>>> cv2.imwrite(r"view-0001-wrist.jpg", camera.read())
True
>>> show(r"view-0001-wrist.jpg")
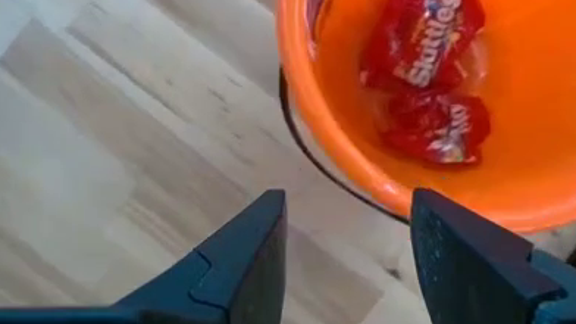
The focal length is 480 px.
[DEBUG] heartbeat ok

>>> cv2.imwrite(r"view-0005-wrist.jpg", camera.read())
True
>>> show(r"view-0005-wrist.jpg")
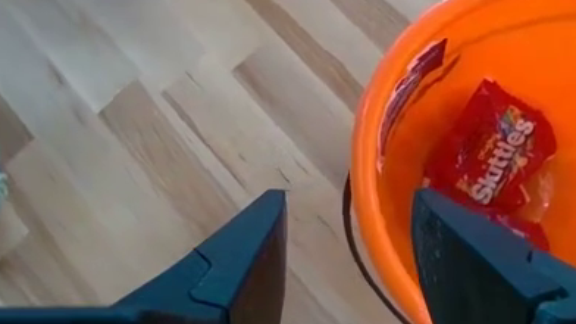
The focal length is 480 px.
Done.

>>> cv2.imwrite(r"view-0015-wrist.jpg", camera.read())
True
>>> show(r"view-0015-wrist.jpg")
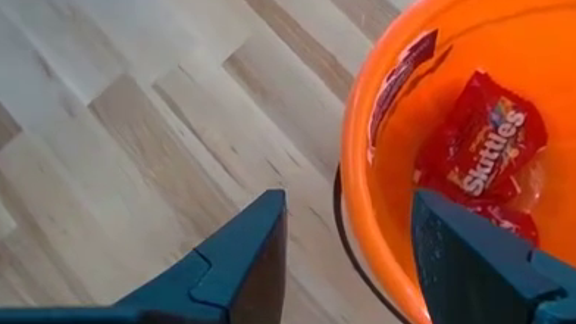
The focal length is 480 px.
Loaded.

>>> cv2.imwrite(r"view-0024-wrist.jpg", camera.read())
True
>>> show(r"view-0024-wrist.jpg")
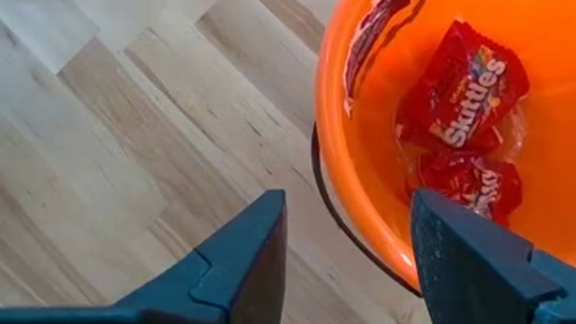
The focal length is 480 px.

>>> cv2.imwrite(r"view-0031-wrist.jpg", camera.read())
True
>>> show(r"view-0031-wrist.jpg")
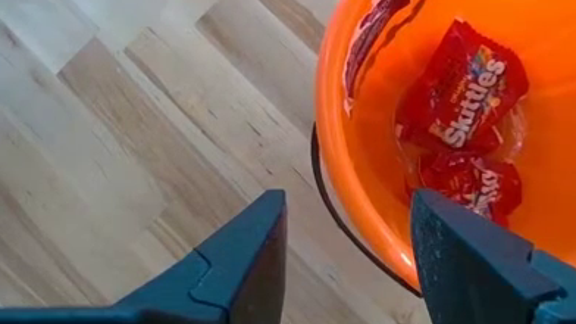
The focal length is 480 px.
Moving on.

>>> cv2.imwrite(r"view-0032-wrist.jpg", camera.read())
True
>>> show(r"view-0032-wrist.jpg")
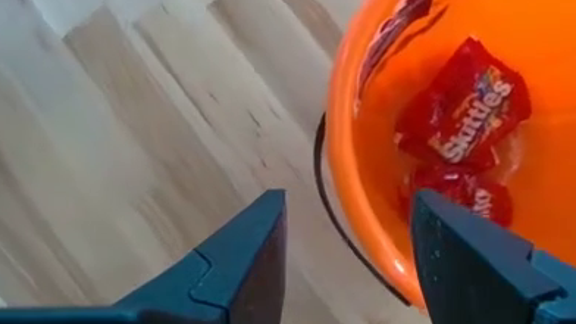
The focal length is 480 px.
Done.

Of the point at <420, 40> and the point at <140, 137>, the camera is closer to the point at <420, 40>.
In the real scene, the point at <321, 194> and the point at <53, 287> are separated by 184 millimetres, point to point.
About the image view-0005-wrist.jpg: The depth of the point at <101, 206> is 340 millimetres.
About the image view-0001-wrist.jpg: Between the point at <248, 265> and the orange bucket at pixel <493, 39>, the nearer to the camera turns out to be the point at <248, 265>.
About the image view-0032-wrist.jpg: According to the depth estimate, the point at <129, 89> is 320 millimetres from the camera.
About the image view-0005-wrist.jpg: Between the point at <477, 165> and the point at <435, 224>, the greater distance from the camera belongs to the point at <477, 165>.
